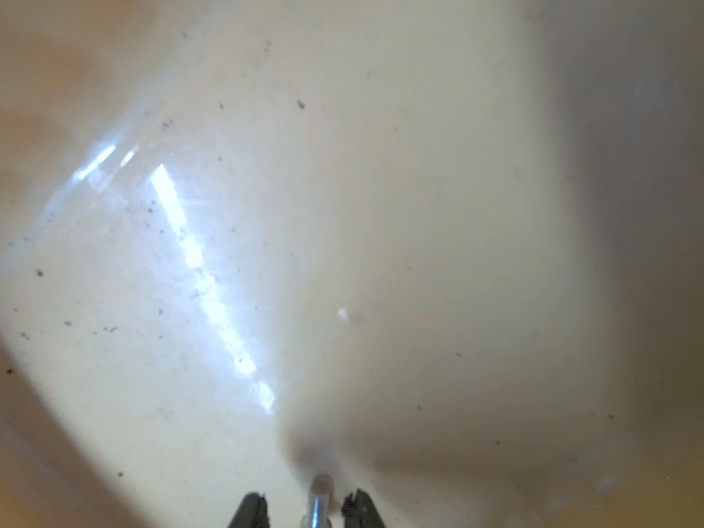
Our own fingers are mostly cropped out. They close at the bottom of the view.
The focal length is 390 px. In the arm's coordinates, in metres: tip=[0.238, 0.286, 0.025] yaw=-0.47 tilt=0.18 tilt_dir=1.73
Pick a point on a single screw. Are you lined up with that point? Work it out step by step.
Single screw: at (315, 510)
Spot straight below the gripper: (308, 470)
Gap right in the picture: about 0.002 m
Gap up in the picture: about -0.010 m
Picture right, in the arm's axes = (cos(yaw), sin(yaw)) = (cos(-0.47), sin(-0.47)) = (0.892, -0.453)
Picture up, in the arm's axes = (-sin(yaw), cos(yaw)) = (0.453, 0.892)
Move = gap right * picture right + gap up * picture up = 0.002 * (0.892, -0.453) + (-0.010) * (0.453, 0.892) = (-0.003, -0.010) m
New position = tip + move = (0.238, 0.286) + (-0.003, -0.010) = (0.235, 0.276) m
Distance to move = sqrt((-0.003)^2 + (-0.010)^2) = 0.010 m
Lined up (within 0.02 m)? 0.010 < 0.02, so yes
